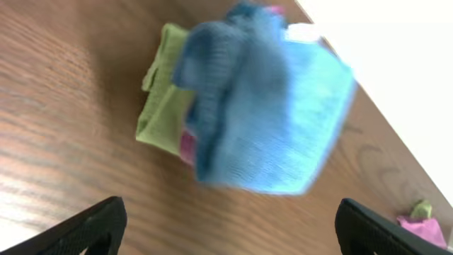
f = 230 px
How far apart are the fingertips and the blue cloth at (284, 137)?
around 59 millimeters
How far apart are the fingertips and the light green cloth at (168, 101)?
around 124 millimeters
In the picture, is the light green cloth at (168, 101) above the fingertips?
yes
